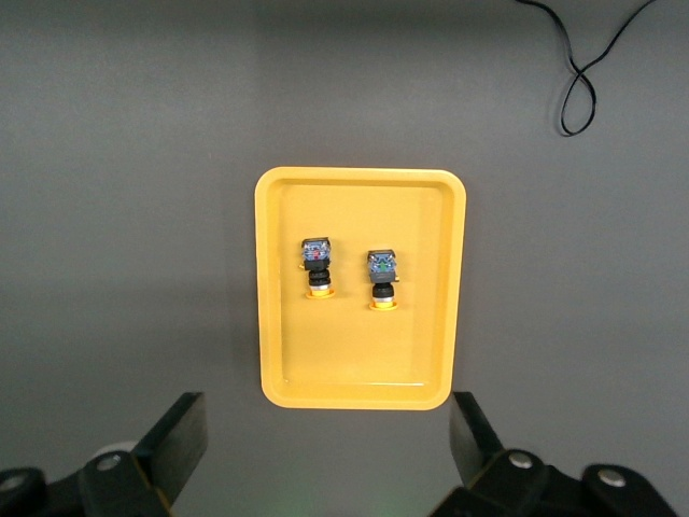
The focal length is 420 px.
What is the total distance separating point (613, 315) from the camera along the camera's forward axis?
576 mm

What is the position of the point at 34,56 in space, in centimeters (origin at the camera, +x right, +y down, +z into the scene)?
(-38.9, -25.3, 51.4)

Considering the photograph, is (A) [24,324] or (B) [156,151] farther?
(A) [24,324]

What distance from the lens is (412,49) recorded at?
19.82 inches

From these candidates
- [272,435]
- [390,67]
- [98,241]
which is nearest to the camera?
[390,67]

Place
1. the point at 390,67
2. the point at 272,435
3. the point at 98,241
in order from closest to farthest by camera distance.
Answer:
1. the point at 390,67
2. the point at 98,241
3. the point at 272,435

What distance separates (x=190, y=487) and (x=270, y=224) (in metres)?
0.449

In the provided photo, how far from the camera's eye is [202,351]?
600 mm

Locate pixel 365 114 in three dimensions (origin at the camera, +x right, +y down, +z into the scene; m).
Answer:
(0.022, -0.182, 0.522)

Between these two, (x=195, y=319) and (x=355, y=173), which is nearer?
(x=355, y=173)

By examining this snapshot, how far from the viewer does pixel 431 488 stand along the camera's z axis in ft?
2.120

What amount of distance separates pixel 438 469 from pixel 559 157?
19.04 inches

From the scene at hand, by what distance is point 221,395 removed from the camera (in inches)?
24.22

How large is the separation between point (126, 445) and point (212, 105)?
0.522 meters

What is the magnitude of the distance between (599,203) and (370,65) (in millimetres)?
344

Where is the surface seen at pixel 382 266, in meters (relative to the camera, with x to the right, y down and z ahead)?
(0.045, 0.008, 0.533)

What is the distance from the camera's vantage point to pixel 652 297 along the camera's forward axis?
1.867 feet

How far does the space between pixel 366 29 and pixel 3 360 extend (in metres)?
0.688

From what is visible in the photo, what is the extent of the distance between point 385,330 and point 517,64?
379 millimetres

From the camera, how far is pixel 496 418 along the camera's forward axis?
61.6 cm

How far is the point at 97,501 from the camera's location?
92 millimetres

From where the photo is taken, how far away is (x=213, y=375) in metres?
0.608

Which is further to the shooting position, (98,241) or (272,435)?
(272,435)
